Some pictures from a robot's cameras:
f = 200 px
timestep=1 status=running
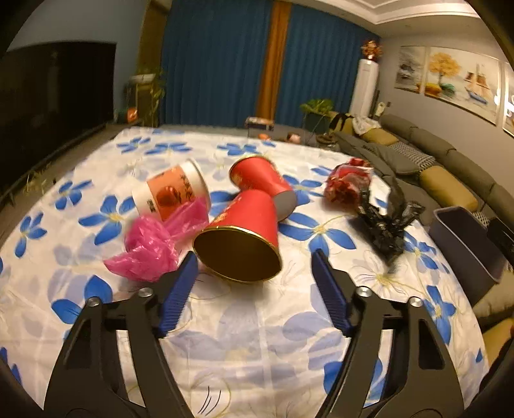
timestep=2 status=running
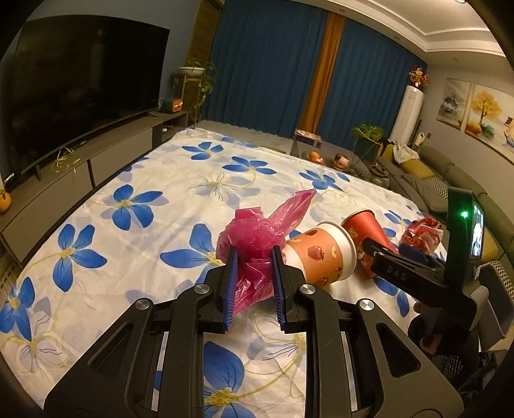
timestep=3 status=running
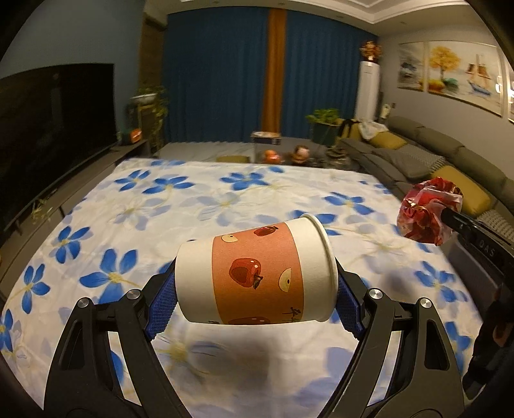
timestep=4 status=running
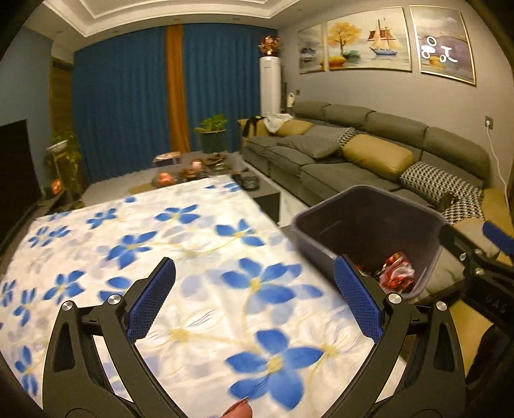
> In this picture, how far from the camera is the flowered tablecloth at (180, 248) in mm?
315mm
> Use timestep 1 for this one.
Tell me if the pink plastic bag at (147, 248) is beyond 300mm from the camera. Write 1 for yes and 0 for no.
0
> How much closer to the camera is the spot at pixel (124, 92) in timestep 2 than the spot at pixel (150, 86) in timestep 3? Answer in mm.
614mm
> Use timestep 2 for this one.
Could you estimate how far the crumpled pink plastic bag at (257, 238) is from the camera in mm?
121mm
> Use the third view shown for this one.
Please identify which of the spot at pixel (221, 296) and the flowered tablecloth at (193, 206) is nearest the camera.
the spot at pixel (221, 296)
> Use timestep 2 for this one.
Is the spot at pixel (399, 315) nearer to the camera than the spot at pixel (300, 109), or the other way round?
the spot at pixel (399, 315)
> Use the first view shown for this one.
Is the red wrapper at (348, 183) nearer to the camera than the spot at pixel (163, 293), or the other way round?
the spot at pixel (163, 293)
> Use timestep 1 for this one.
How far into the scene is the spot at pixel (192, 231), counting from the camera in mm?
195mm
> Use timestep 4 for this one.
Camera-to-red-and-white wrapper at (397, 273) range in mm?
300mm
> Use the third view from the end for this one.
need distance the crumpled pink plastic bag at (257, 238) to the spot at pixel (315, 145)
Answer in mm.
1620mm
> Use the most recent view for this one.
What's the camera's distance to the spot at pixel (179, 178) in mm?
1171mm
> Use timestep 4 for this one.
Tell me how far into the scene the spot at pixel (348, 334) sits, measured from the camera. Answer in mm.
170mm
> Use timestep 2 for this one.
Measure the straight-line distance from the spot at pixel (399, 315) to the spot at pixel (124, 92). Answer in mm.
1797mm
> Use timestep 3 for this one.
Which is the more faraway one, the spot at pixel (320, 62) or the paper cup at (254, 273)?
the spot at pixel (320, 62)
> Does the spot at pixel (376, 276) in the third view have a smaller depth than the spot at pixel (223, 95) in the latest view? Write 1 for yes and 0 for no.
1
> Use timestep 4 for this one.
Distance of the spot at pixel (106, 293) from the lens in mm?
212mm
